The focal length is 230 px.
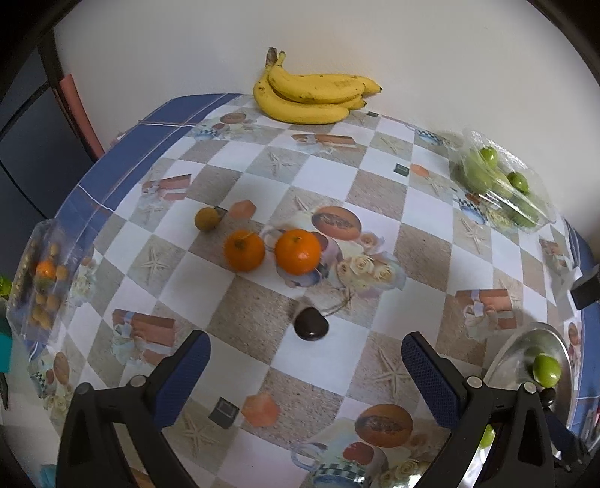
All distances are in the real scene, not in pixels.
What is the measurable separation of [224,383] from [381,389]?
132 mm

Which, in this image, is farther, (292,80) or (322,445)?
(292,80)

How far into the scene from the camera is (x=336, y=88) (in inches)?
11.02

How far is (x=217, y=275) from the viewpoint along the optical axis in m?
0.213

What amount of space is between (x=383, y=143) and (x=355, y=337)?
0.284 metres

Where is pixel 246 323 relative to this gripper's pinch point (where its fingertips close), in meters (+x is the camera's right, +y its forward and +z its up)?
(-0.050, 0.062, -0.017)

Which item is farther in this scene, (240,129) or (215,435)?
(240,129)

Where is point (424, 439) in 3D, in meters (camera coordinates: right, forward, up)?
(0.106, 0.139, -0.155)

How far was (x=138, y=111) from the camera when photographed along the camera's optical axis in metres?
0.521

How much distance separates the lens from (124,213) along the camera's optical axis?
10.05 inches

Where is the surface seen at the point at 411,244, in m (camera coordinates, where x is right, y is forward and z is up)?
(0.113, 0.223, 0.021)

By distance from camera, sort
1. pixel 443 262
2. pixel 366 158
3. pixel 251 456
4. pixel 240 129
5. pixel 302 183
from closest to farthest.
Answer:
pixel 251 456, pixel 443 262, pixel 302 183, pixel 366 158, pixel 240 129

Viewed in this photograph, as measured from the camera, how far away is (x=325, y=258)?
0.220 metres

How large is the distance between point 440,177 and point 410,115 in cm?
16.2

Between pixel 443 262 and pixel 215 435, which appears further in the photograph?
pixel 443 262

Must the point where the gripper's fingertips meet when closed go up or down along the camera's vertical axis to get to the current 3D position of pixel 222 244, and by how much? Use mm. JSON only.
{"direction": "up", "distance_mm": 55}

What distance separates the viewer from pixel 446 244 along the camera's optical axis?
0.730ft

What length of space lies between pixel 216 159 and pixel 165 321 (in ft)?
0.748

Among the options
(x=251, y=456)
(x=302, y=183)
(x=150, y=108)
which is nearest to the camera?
(x=251, y=456)

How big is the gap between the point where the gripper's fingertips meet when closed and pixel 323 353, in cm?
6.5

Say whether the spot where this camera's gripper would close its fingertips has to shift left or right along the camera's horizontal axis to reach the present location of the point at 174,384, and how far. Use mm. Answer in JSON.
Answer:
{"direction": "left", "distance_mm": 48}

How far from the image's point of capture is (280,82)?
0.287 m

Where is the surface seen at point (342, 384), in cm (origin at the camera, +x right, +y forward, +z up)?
(3.1, 16.8, -9.8)

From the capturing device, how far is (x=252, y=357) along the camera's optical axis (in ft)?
0.587

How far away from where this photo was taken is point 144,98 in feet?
1.542

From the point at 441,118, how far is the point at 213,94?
1.682ft

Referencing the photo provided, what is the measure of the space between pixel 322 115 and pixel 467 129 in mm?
244
